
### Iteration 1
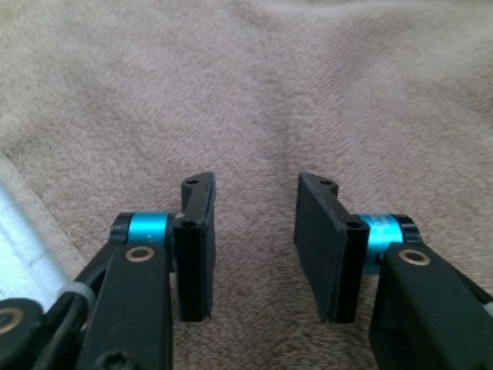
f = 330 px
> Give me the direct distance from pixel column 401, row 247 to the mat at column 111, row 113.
about 4.7 inches
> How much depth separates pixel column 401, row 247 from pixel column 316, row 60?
about 3.4 inches

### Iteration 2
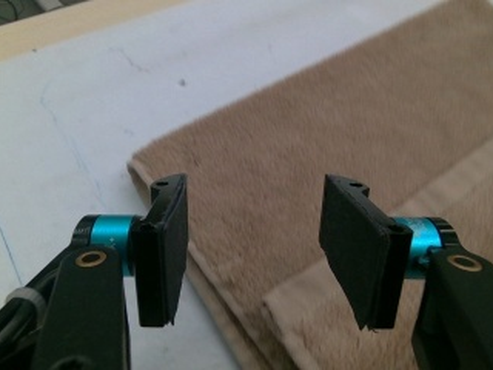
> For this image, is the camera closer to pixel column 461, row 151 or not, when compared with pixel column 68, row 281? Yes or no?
no
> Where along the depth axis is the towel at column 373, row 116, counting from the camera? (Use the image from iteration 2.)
about 9.4 inches

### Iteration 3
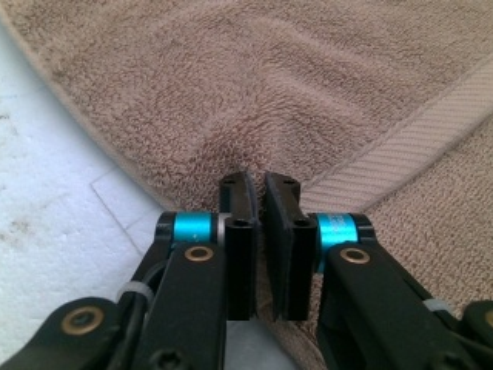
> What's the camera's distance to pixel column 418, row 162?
about 4.9 inches

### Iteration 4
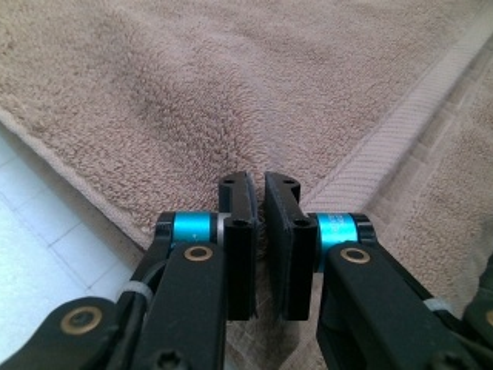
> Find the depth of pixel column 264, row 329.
about 3.7 inches
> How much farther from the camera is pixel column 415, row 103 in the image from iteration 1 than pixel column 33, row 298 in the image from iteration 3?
2.3 inches
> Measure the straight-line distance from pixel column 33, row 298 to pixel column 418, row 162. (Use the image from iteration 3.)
about 5.4 inches
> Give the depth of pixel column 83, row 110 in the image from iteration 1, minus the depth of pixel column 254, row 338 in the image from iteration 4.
1.7 inches
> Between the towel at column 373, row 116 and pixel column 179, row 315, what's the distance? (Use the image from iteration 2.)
about 7.2 inches
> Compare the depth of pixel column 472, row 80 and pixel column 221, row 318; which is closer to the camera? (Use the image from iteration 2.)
pixel column 221, row 318
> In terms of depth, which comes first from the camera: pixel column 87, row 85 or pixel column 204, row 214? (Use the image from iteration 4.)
pixel column 204, row 214
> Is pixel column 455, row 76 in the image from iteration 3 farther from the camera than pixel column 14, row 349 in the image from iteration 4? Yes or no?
yes
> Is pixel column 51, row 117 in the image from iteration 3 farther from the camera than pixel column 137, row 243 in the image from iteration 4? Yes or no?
yes
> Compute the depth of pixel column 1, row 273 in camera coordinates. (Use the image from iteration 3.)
about 4.1 inches
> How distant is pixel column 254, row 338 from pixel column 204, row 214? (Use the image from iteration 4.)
about 1.5 inches
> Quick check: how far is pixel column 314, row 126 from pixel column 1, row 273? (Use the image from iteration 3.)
about 4.8 inches
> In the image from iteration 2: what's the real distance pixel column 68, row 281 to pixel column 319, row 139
about 7.5 inches
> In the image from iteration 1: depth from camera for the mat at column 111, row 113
about 5.4 inches
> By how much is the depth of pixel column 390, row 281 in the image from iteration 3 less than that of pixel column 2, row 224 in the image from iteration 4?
2.3 inches
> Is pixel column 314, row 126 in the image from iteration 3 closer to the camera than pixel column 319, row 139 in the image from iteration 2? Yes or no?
yes
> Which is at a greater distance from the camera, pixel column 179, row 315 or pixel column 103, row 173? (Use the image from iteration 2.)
pixel column 103, row 173
